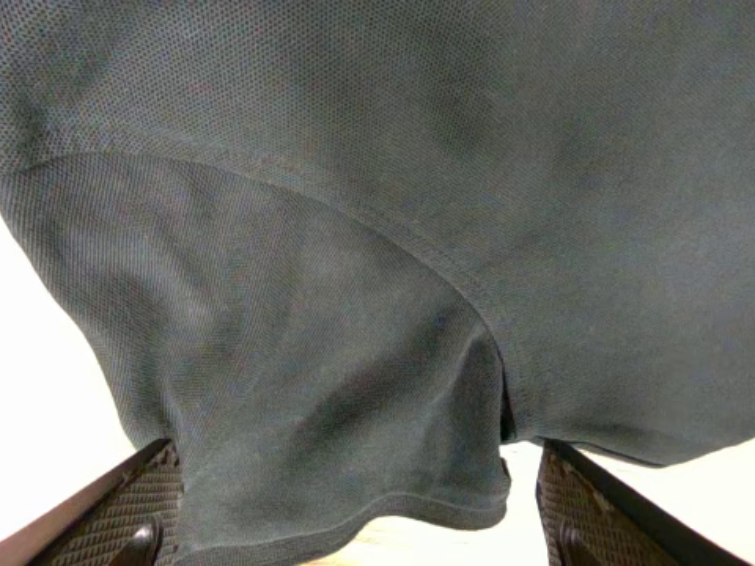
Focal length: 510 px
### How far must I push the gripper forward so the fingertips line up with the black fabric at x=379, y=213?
6.8 cm in the pointing direction.

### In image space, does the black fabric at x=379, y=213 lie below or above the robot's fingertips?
The black fabric at x=379, y=213 appears above the robot's fingertips in the shot.

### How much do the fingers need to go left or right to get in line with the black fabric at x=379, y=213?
It's 0.5 cm to the right.

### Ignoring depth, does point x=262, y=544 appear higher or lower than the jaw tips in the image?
In the image, point x=262, y=544 appears lower than the jaw tips.

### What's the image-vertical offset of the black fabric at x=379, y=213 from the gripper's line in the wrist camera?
Target offset 2.7 cm up.

